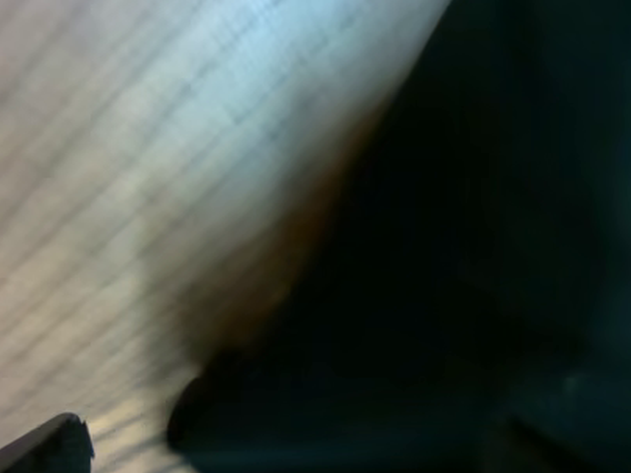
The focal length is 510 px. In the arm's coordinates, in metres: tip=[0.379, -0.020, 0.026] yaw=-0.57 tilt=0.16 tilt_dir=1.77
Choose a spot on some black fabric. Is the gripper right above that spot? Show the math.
Black fabric: pixel (545, 283)
Spot straight below the gripper: (301, 354)
Gap right in the picture ≈ 0.056 m
Gap up in the picture ≈ 0.022 m
Picture right, in the arm's axes = (cos(yaw), sin(yaw)) = (cos(-0.57), sin(-0.57)) = (0.842, -0.540)
Picture up, in the arm's axes = (-sin(yaw), cos(yaw)) = (0.540, 0.842)
Move = gap right × picture right + gap up × picture up = 0.056 × (0.842, -0.540) + 0.022 × (0.540, 0.842) = (0.059, -0.012) m
New position = tip + move = (0.379, -0.020) + (0.059, -0.012) = (0.438, -0.032) m
Distance to move = √(0.059² + (-0.012)²) = 0.060 m
Lined up (within 0.02 m)? 0.060 ≥ 0.02, so no
